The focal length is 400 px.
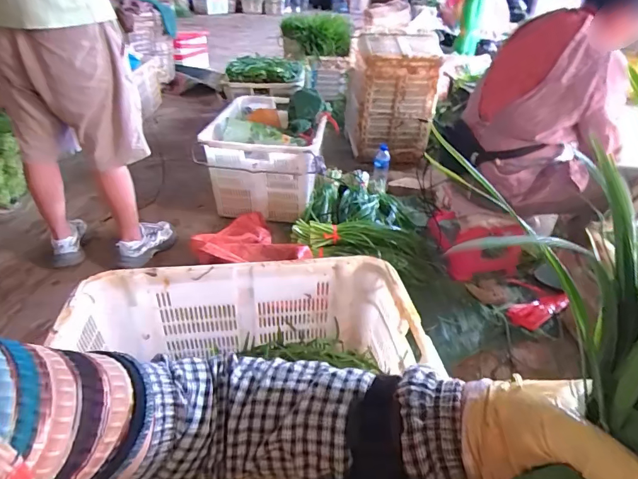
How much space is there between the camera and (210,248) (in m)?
1.350

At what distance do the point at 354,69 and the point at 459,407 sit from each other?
2.033 meters

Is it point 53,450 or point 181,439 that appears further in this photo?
point 181,439

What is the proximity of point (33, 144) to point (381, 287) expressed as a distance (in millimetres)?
1067

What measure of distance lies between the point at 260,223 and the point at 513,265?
929 millimetres

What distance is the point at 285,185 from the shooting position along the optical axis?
1.543 m

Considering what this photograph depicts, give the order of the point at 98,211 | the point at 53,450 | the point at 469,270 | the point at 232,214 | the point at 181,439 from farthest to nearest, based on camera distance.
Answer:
the point at 98,211 → the point at 232,214 → the point at 469,270 → the point at 181,439 → the point at 53,450

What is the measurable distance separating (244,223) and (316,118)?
0.531 meters

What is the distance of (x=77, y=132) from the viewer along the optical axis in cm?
110.6

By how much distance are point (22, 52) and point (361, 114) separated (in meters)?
1.369

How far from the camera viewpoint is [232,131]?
1480 mm

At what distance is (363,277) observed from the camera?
3.062ft

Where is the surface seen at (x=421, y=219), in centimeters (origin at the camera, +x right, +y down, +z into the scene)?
(43.7, -8.7, 171.1)

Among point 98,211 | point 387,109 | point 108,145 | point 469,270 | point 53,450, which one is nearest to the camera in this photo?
point 53,450

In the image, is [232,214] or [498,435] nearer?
[498,435]

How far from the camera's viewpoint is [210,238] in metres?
1.408

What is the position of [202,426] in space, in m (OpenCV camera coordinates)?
(-0.087, 0.139, 0.298)

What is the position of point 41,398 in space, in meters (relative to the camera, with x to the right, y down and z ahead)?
(-0.149, 0.086, 0.216)

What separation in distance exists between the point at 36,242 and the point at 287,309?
42.06 inches

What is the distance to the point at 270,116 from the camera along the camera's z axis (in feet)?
5.851

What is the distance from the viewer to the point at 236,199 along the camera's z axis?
5.232ft

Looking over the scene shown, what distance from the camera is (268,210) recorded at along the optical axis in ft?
5.281

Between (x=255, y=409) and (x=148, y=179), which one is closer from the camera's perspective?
(x=255, y=409)
